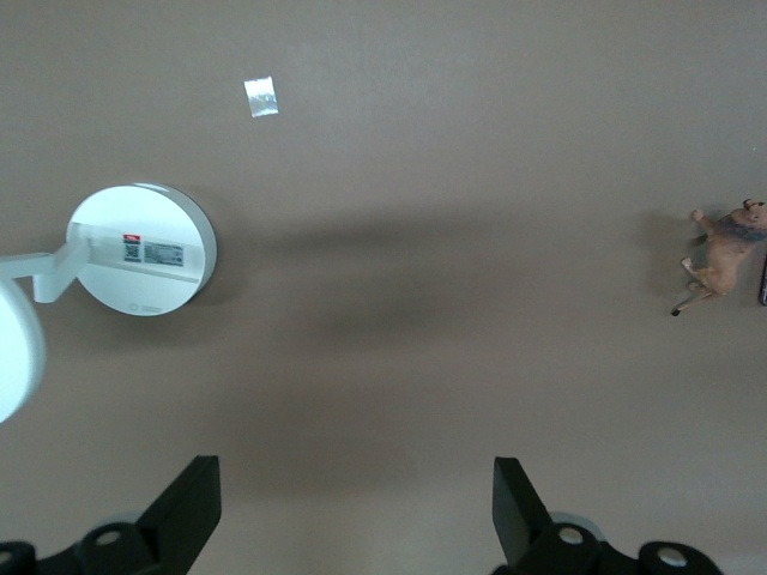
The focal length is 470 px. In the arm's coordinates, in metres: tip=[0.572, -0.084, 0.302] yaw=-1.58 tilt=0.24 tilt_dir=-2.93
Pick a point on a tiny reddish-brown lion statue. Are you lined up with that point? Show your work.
Tiny reddish-brown lion statue: pixel (736, 234)
Where the gripper would land: (359, 257)
Offset right in the picture ≈ 0.339 m
Offset up in the picture ≈ 0.024 m
Picture right, in the arm's axes = (cos(yaw), sin(yaw)) = (cos(-1.58), sin(-1.58)) = (-0.009, -1.000)
Picture up, in the arm's axes = (-sin(yaw), cos(yaw)) = (1.000, -0.009)
Move = offset right · picture right + offset up · picture up = 0.339 · (-0.009, -1.000) + 0.024 · (1.000, -0.009) = (0.021, -0.339) m
Target = tip + move = (0.572, -0.084) + (0.021, -0.339) = (0.593, -0.423) m
Distance to move = √(0.021² + (-0.339)²) = 0.340 m
Lined up (within 0.02 m)? 0.340 ≥ 0.02, so no
